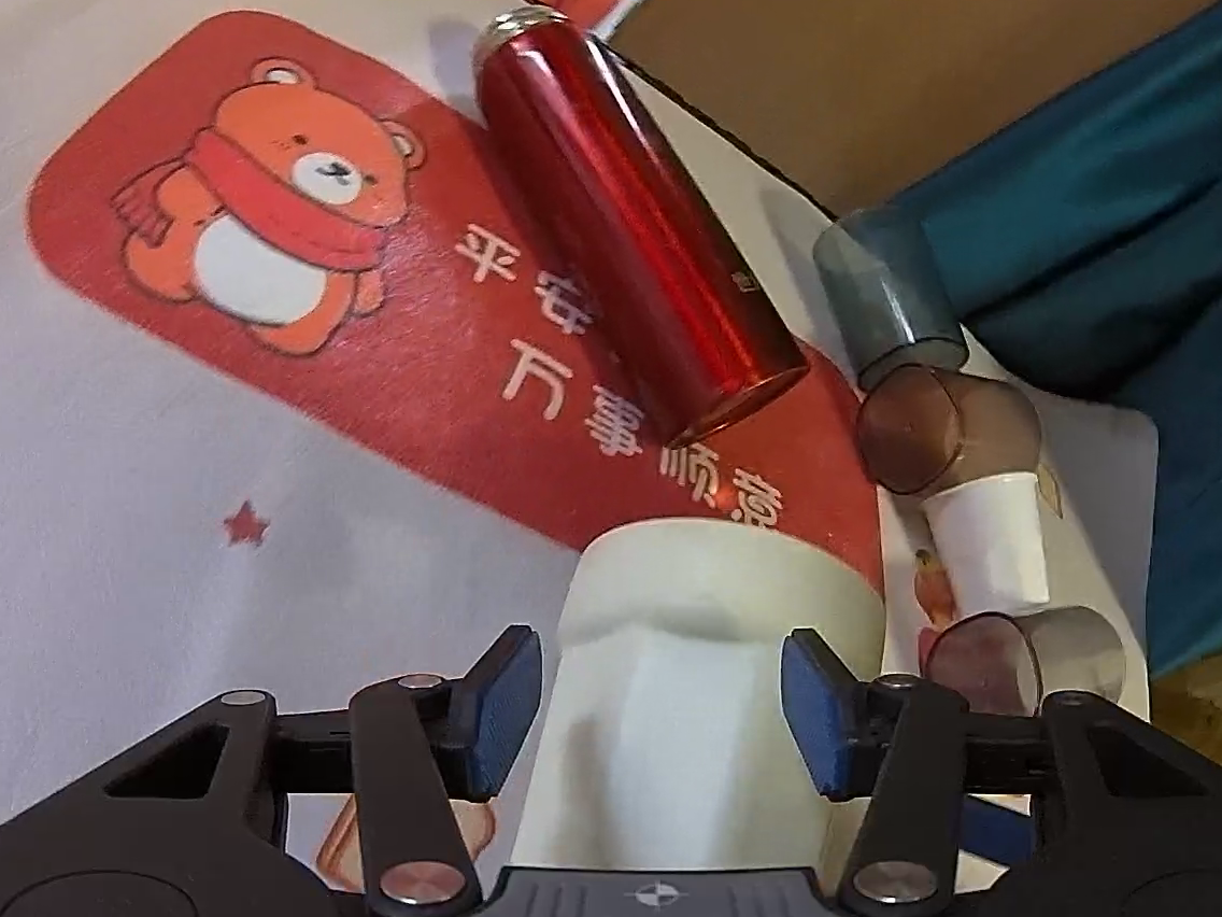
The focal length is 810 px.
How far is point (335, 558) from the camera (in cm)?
20.1
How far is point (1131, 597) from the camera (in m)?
0.57
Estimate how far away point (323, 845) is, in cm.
16.3
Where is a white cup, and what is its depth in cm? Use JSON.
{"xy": [984, 524], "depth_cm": 36.4}
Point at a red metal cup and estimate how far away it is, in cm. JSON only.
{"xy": [685, 315], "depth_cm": 27.6}
